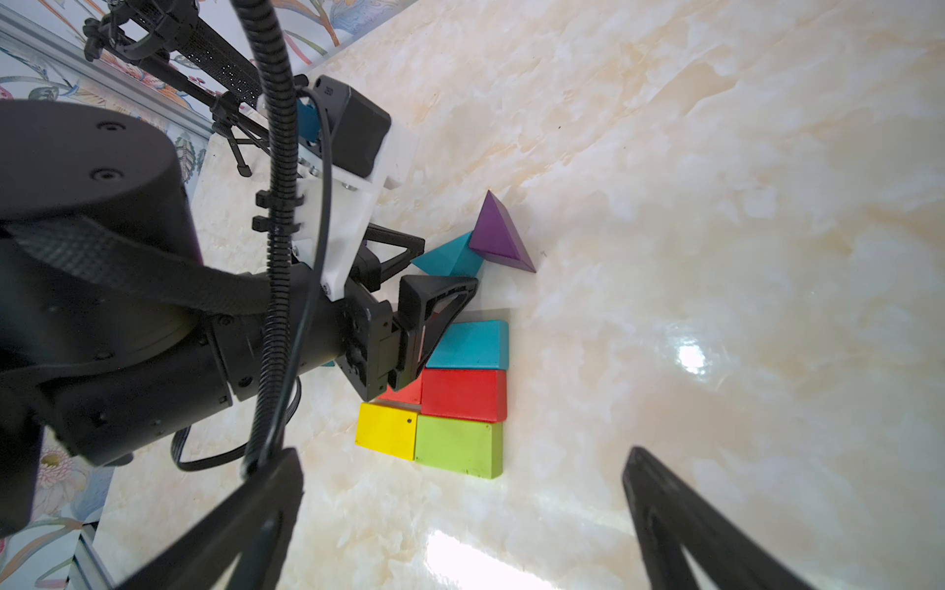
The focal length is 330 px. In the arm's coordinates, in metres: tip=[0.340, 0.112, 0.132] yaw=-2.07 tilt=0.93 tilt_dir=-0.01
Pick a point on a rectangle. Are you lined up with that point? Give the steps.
Rectangle: pixel (464, 394)
Going straight down, the gripper lands at: (573, 437)
Offset right in the image ≈ -0.066 m
Offset up in the image ≈ 0.022 m
Image right, in the arm's axes = (cos(yaw), sin(yaw)) = (cos(-2.07), sin(-2.07)) = (-0.479, -0.878)
Image up, in the arm's axes = (-sin(yaw), cos(yaw)) = (0.878, -0.479)
Move = offset right · image right + offset up · image up = -0.066 · (-0.479, -0.878) + 0.022 · (0.878, -0.479) = (0.051, 0.047) m
Target = tip + move = (0.340, 0.112) + (0.051, 0.047) = (0.391, 0.159) m
Length of the move = √(0.051² + 0.047²) = 0.069 m
Lined up (within 0.02 m)? 0.069 ≥ 0.02, so no
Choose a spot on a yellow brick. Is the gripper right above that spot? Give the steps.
Yellow brick: pixel (385, 435)
Going straight down, the gripper lands at: (573, 437)
Offset right in the image ≈ -0.135 m
Offset up in the image ≈ -0.005 m
Image right, in the arm's axes = (cos(yaw), sin(yaw)) = (cos(-2.07), sin(-2.07)) = (-0.479, -0.878)
Image up, in the arm's axes = (-sin(yaw), cos(yaw)) = (0.878, -0.479)
Move = offset right · image right + offset up · image up = -0.135 · (-0.479, -0.878) + (-0.005) · (0.878, -0.479) = (0.060, 0.121) m
Target = tip + move = (0.340, 0.112) + (0.060, 0.121) = (0.400, 0.233) m
Length of the move = √(0.060² + 0.121²) = 0.135 m
Lined up (within 0.02 m)? 0.135 ≥ 0.02, so no
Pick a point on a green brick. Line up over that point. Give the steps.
Green brick: pixel (457, 445)
Going straight down, the gripper lands at: (573, 437)
Offset right in the image ≈ -0.071 m
Offset up in the image ≈ -0.008 m
Image right, in the arm's axes = (cos(yaw), sin(yaw)) = (cos(-2.07), sin(-2.07)) = (-0.479, -0.878)
Image up, in the arm's axes = (-sin(yaw), cos(yaw)) = (0.878, -0.479)
Move = offset right · image right + offset up · image up = -0.071 · (-0.479, -0.878) + (-0.008) · (0.878, -0.479) = (0.027, 0.066) m
Target = tip + move = (0.340, 0.112) + (0.027, 0.066) = (0.367, 0.178) m
Length of the move = √(0.027² + 0.066²) = 0.071 m
Lined up already (within 0.02 m)? 0.071 ≥ 0.02, so no
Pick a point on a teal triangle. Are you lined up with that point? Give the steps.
Teal triangle: pixel (448, 261)
Going straight down, the gripper lands at: (573, 437)
Offset right in the image ≈ -0.070 m
Offset up in the image ≈ 0.108 m
Image right, in the arm's axes = (cos(yaw), sin(yaw)) = (cos(-2.07), sin(-2.07)) = (-0.479, -0.878)
Image up, in the arm's axes = (-sin(yaw), cos(yaw)) = (0.878, -0.479)
Move = offset right · image right + offset up · image up = -0.070 · (-0.479, -0.878) + 0.108 · (0.878, -0.479) = (0.128, 0.010) m
Target = tip + move = (0.340, 0.112) + (0.128, 0.010) = (0.468, 0.122) m
Length of the move = √(0.128² + 0.010²) = 0.128 m
Lined up (within 0.02 m)? 0.128 ≥ 0.02, so no
